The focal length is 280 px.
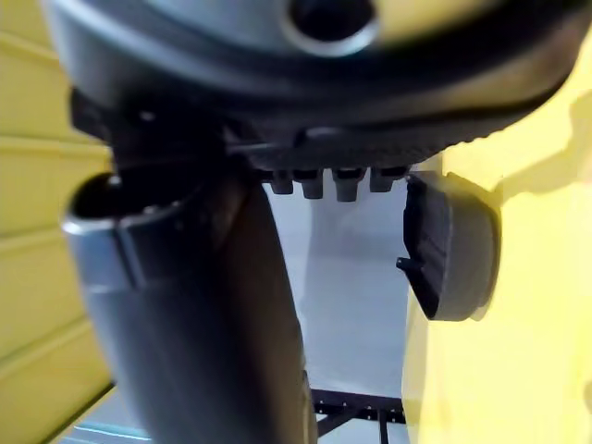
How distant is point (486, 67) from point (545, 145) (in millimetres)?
155

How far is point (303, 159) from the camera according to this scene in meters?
0.071

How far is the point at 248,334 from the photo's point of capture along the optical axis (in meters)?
0.061

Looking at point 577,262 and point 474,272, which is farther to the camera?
point 474,272

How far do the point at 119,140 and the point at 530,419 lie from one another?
0.237m

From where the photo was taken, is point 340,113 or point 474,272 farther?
point 474,272

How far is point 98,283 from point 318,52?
2.15 inches

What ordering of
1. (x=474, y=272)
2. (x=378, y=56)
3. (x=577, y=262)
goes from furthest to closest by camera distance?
1. (x=474, y=272)
2. (x=577, y=262)
3. (x=378, y=56)

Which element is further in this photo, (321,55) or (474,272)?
(474,272)

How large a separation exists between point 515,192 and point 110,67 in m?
0.221

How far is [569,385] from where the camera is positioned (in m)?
0.132

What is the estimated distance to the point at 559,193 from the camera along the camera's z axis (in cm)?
14.5

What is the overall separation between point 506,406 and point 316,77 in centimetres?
24.2

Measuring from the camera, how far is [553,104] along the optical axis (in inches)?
5.90

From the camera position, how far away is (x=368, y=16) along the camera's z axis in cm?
4.2

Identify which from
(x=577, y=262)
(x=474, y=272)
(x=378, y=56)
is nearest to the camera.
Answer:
(x=378, y=56)

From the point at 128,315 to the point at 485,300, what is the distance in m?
0.250

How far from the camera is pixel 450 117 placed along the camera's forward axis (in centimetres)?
5.5

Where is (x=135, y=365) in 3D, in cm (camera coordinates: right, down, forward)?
(-3.3, 2.8, 5.6)

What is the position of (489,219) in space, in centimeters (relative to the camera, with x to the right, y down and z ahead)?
(13.8, -0.6, 20.5)

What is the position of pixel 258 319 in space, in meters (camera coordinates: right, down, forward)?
(-0.010, 0.021, 0.065)

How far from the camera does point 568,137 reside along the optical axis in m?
0.139

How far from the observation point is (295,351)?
87mm
